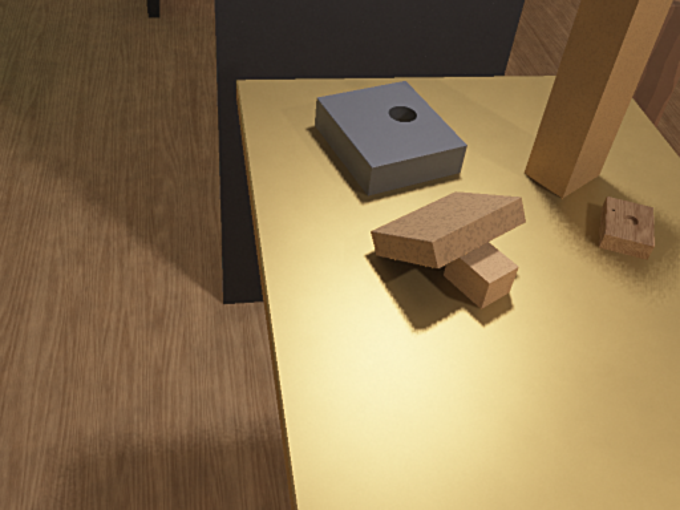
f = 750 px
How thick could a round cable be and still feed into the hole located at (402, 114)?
3.4 cm

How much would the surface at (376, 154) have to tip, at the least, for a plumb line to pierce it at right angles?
0 deg

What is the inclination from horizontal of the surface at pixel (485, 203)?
32 deg

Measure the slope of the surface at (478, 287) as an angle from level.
90 deg

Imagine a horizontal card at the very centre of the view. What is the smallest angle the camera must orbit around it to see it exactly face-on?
46 deg

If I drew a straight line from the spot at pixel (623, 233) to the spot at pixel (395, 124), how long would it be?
27.5 cm

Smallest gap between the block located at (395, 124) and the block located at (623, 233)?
16.2 cm

